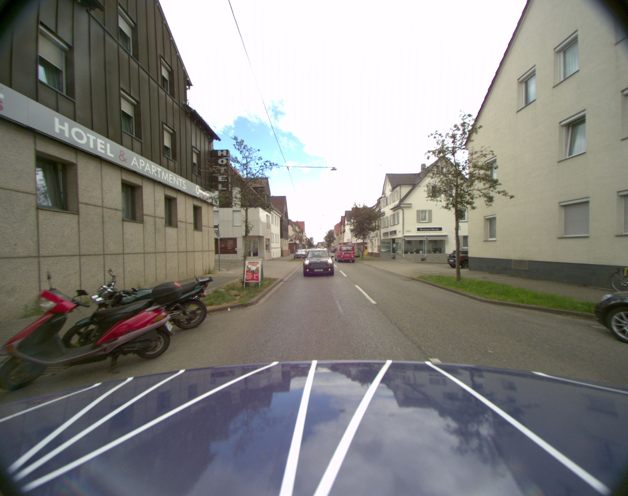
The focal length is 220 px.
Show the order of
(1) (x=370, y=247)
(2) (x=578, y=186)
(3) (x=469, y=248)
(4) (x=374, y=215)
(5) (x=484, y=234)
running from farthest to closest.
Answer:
1. (1) (x=370, y=247)
2. (4) (x=374, y=215)
3. (3) (x=469, y=248)
4. (5) (x=484, y=234)
5. (2) (x=578, y=186)

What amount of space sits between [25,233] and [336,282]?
9.20m

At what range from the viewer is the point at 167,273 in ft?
30.7

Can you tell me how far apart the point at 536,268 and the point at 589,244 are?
6.75 feet

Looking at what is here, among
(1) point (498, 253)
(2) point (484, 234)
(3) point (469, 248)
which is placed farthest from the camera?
(3) point (469, 248)

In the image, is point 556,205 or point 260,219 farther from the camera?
point 260,219

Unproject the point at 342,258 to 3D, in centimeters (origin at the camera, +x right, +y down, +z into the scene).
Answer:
(277, 83, 2271)

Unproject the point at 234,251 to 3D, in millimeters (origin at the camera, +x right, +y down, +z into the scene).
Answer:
(-9286, 56, 25358)

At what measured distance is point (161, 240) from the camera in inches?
357

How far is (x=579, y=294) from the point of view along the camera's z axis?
6.62 metres

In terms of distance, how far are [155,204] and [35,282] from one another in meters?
4.51

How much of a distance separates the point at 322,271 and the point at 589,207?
1033 centimetres

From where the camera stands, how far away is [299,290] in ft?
29.3

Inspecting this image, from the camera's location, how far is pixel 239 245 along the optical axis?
24921 mm

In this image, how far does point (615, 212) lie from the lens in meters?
6.81

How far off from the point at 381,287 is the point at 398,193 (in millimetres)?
19679

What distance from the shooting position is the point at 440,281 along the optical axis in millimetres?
9242

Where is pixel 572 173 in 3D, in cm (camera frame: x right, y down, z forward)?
(921, -275, 790)

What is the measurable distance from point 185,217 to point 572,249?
628 inches

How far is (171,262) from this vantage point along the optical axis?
967 centimetres

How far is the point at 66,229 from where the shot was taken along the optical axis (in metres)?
5.62

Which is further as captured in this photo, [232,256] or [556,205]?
[232,256]

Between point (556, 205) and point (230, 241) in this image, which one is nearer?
point (556, 205)
